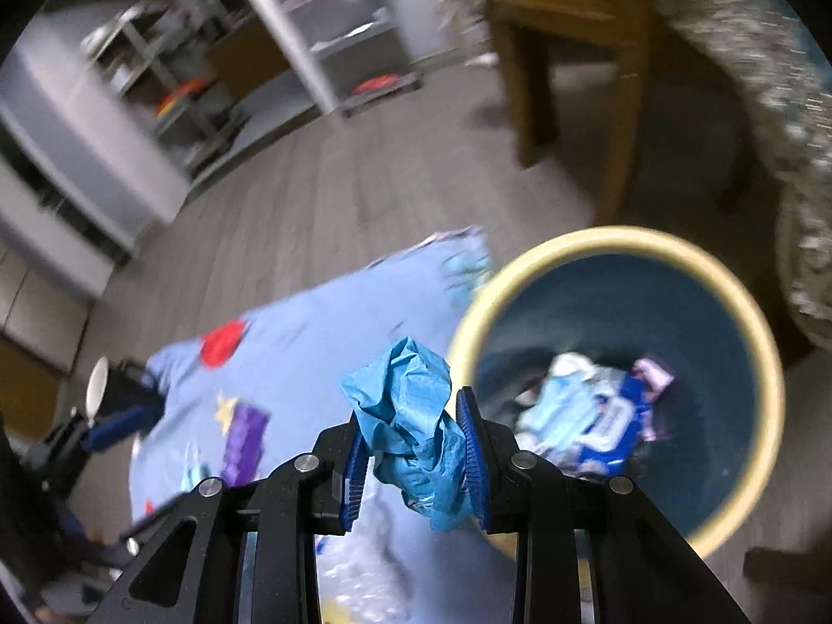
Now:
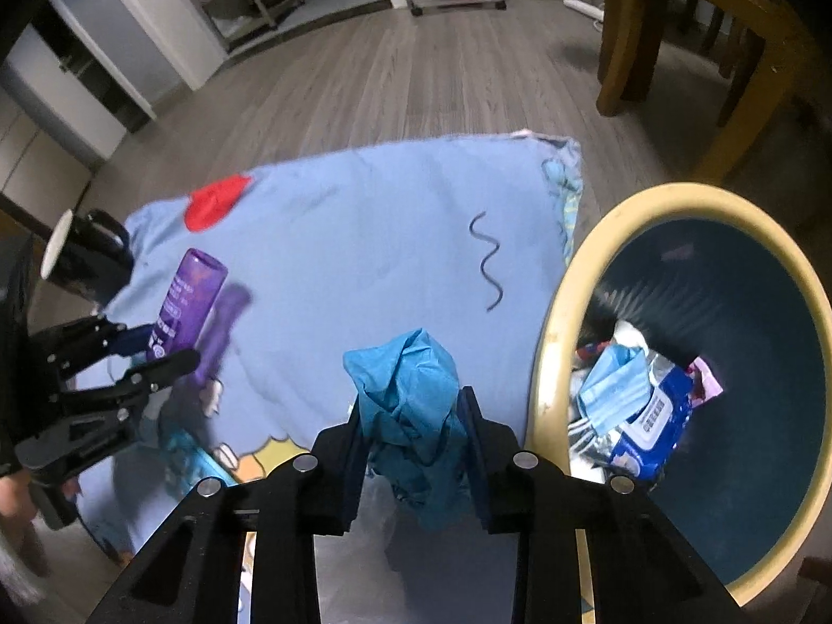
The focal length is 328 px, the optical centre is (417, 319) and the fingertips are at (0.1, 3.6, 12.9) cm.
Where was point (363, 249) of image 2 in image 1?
[332, 365]
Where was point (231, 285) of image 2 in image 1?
[251, 408]
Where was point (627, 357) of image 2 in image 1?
[563, 384]
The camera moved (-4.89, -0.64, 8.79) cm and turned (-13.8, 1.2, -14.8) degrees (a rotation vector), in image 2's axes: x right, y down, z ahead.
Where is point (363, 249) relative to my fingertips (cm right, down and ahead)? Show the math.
In image 1: (332, 365)
Lens distortion: too large to triangulate
Depth ≈ 19.9 cm
Right of the camera ≈ -3.4 cm
Down from the camera ≈ -4.4 cm
From the fingertips = (right, down, depth) - fingertips = (-3.4, -4.4, 19.9) - (0.1, 3.6, 12.9) = (-3.5, -8.0, 7.0) cm
Between the fingers? no
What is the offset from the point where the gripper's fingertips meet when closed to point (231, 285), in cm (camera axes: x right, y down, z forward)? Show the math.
In image 1: (251, 408)
Lens distortion: too large to triangulate
Depth ≈ 21.8 cm
Right of the camera ≈ -14.0 cm
Down from the camera ≈ -2.6 cm
From the fingertips = (right, down, depth) - fingertips = (-14.0, -2.6, 21.8) - (0.1, 3.6, 12.9) = (-14.1, -6.2, 8.9) cm
Between the fingers? no
